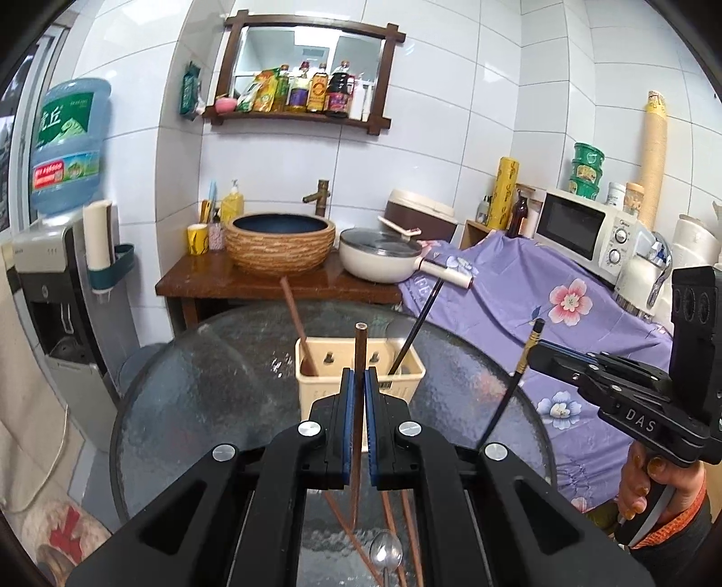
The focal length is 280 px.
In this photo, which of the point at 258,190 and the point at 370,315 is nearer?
the point at 370,315

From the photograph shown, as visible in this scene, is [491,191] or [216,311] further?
[491,191]

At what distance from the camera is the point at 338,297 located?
0.828 metres

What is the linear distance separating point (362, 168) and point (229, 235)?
64.1 centimetres

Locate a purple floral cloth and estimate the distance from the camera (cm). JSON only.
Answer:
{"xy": [542, 307], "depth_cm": 78.9}

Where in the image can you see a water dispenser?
(59, 271)

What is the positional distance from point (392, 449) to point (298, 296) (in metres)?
0.752

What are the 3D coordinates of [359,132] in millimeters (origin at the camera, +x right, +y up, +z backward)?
(-3, 721, -1012)

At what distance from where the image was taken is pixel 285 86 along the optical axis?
0.794 meters

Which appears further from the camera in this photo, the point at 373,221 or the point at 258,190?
the point at 373,221

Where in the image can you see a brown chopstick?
(297, 324)

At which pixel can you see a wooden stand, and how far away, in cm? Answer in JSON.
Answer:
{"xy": [271, 285], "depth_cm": 78.8}

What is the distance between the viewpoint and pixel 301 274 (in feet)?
2.862

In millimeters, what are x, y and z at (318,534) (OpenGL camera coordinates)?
(-50, -271, -239)

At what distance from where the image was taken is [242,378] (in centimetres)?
45.1

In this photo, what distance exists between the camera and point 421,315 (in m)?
0.340

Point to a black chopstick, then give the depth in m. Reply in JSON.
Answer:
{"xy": [418, 325], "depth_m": 0.338}

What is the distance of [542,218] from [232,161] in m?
1.306

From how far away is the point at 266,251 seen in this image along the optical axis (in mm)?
755

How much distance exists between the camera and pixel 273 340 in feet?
1.852

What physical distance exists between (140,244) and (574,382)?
3.335ft

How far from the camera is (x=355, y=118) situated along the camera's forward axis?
90.9 cm

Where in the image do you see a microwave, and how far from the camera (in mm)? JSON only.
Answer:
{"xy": [582, 230], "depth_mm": 734}
